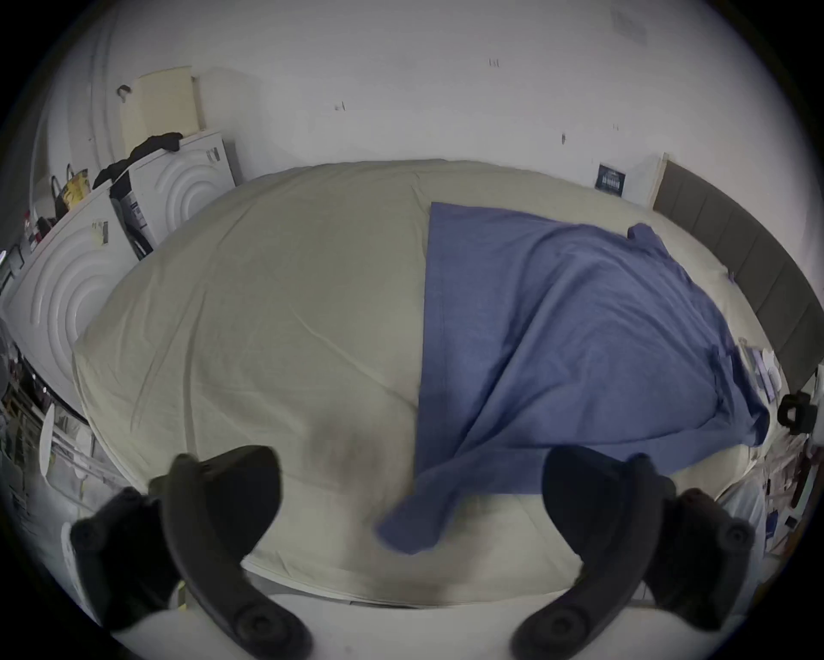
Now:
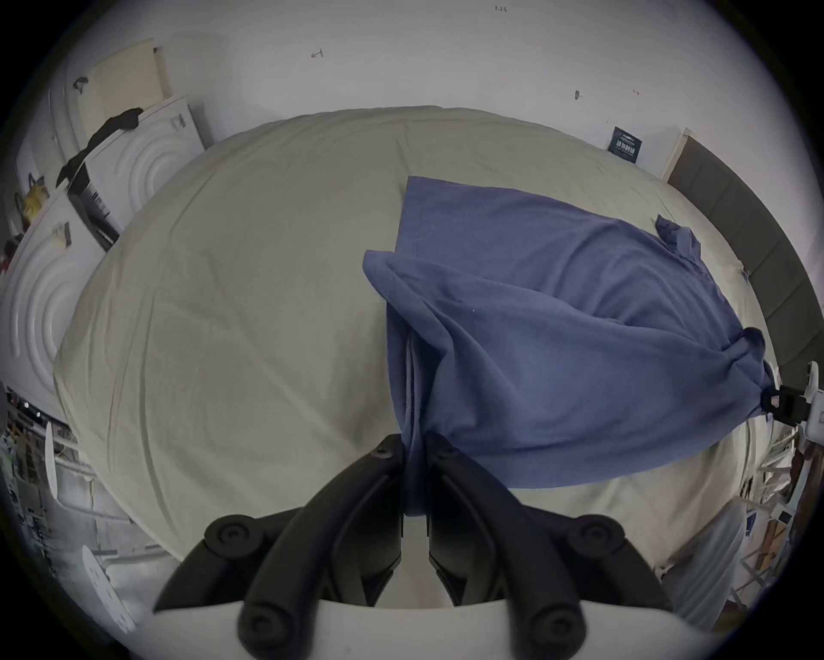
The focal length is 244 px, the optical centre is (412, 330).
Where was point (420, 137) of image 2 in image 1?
[431, 185]
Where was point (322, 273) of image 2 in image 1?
[366, 275]
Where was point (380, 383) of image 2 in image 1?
[412, 339]
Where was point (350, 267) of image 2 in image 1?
[386, 272]
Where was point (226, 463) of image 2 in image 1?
[279, 401]
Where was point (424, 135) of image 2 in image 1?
[435, 184]
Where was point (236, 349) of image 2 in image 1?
[296, 321]
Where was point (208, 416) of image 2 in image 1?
[265, 368]
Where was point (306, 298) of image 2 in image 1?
[354, 290]
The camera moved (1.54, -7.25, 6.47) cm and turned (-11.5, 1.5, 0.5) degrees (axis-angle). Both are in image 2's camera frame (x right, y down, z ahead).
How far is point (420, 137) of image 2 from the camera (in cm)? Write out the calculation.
In image 1: (431, 185)
Lens distortion: too large to triangulate
Estimated depth ≈ 38.1 cm
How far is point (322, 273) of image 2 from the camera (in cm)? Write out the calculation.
In image 1: (366, 275)
Lens distortion: small
Corrected for the turn = (366, 275) rotated by (11.5, -1.5, -0.5) degrees = (355, 220)
Disparity in y = 220 − 273 = -53 px
Pixels from centre = 220 − 330 = -110 px
Depth = (focal length × move down − pixels from centre × move ahead) ÷ disparity = (244 × (-7.25) − (-110) × 6.47) ÷ (-53) = (-1769 − (-711.7)) ÷ (-53) = -1057.3 ÷ (-53) = 19.9 cm
